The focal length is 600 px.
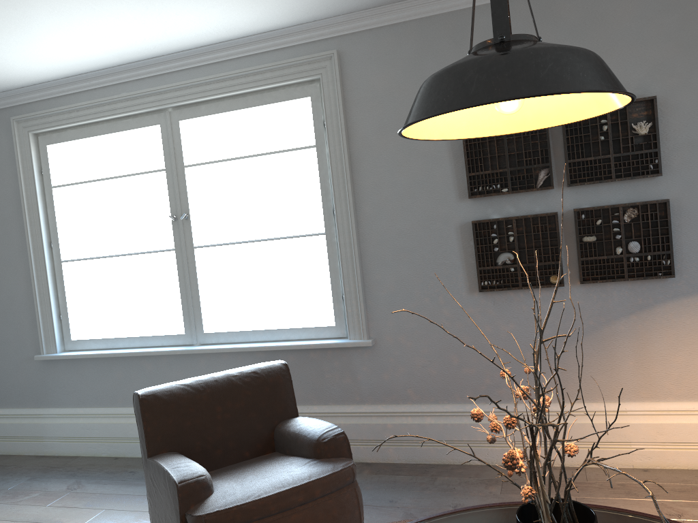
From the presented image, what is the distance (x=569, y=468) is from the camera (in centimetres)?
339

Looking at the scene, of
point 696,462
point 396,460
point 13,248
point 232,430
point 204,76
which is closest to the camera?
point 232,430

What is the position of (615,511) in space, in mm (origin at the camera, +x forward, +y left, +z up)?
(1911, -844, -802)

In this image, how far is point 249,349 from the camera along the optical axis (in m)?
3.97

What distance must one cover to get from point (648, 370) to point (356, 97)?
2.28m

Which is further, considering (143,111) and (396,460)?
(143,111)

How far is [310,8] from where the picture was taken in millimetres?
3436

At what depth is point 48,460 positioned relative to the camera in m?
4.48

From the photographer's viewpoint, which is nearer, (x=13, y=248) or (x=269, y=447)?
(x=269, y=447)

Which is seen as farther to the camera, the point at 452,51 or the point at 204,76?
the point at 204,76

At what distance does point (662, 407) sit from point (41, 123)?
4.47 meters

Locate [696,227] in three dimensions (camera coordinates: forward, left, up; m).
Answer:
(3.17, -1.82, 0.16)

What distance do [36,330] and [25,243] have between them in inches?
26.3

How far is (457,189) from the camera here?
11.6ft

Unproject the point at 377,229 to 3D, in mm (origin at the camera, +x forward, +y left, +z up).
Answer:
(3707, -178, 174)

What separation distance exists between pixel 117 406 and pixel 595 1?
406 cm

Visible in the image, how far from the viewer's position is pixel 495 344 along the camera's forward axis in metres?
3.54

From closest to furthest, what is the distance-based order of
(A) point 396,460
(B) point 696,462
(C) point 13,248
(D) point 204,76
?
(B) point 696,462 → (A) point 396,460 → (D) point 204,76 → (C) point 13,248

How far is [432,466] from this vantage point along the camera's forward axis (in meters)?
3.63

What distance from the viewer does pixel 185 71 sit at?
4.04 metres

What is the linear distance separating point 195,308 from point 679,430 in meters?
3.04

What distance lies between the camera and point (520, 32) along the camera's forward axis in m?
3.37

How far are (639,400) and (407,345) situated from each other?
1316 mm
